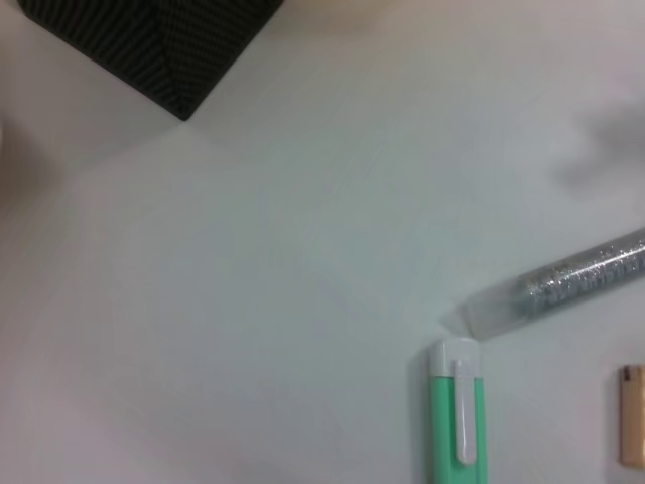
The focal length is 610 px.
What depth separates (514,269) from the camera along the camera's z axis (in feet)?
0.71

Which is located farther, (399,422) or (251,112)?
(251,112)

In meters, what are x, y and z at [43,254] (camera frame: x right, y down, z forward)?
(-0.089, 0.003, 0.203)

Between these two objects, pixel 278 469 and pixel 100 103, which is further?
pixel 100 103

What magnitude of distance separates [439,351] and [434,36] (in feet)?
0.40

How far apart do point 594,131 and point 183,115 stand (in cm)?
15.2

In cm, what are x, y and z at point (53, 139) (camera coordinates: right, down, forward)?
(-9.0, -3.6, 21.4)

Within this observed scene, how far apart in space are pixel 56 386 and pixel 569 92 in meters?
0.21

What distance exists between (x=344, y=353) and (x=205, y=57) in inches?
4.22

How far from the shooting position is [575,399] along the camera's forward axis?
20.6cm

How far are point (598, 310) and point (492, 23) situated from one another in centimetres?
11.6

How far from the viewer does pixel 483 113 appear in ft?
0.76

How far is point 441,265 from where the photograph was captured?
214 mm

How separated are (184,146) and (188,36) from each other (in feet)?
0.15

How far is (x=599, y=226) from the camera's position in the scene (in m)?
0.22

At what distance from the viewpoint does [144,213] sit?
8.26 inches

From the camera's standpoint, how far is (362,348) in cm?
20.4

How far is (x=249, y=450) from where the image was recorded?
19.3 cm

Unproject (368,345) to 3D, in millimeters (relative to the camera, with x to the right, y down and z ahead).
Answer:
(17, 34, 205)

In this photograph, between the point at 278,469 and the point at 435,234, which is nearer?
the point at 278,469

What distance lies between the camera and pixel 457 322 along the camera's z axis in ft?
0.69
